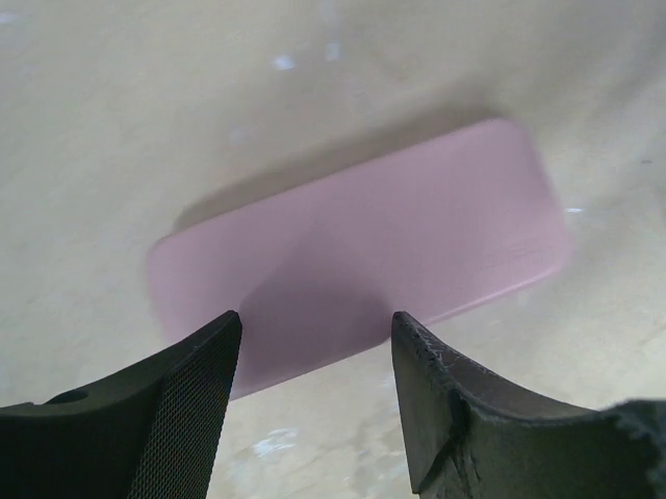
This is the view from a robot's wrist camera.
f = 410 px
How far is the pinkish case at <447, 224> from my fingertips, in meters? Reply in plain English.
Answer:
Straight-line range from the fingertips to the pinkish case at <447, 224>: 0.061 m.
